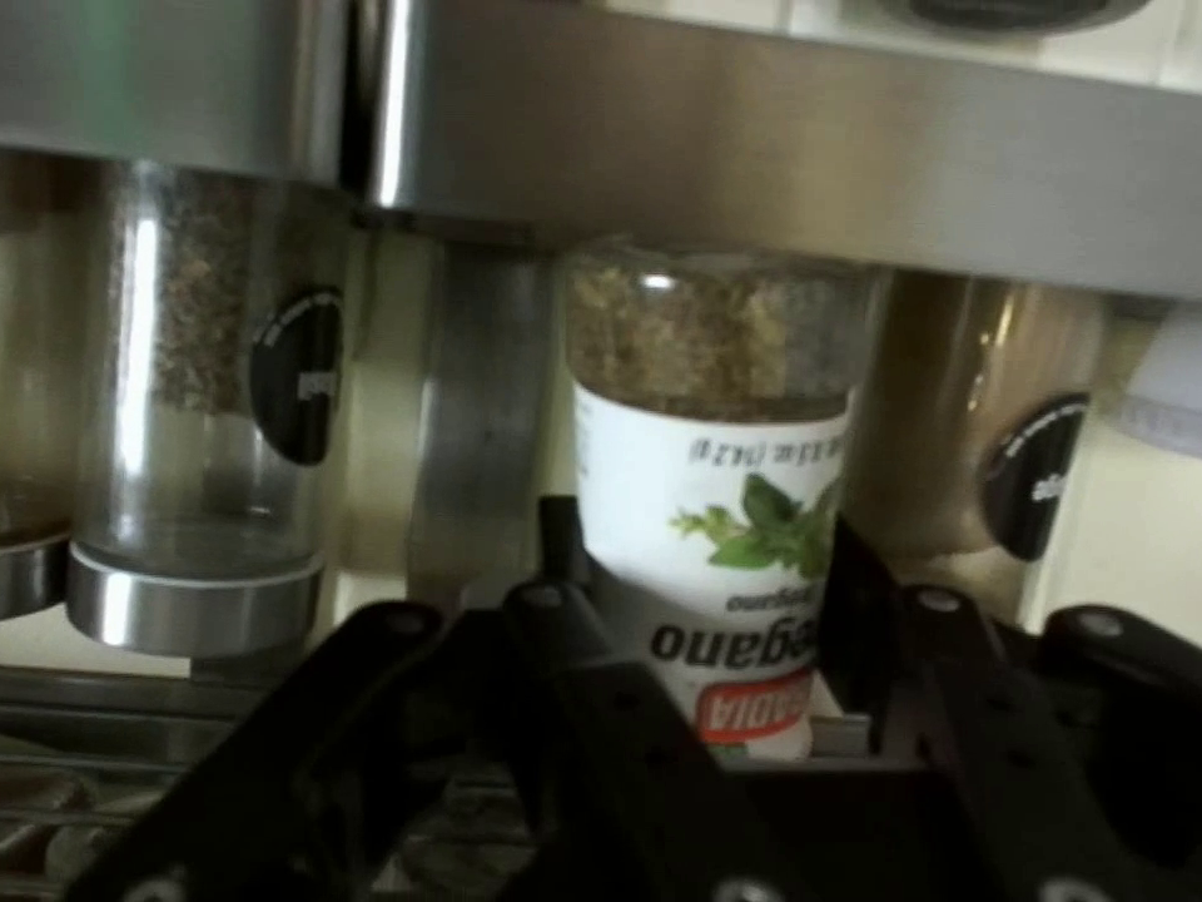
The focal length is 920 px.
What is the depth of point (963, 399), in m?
0.16
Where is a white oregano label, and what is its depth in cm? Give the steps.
Location: (693, 490)
Endpoints: (598, 564), (822, 587)
Apparent size = √((822 - 598)² + (587 - 564)²) = 225 px
Physical size ≈ 3.3 cm
Distance from the camera = focal length × physical size / apparent size = 920 × 3.3 / 225 = 13.5 cm
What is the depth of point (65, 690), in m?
0.20
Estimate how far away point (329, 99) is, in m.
0.11
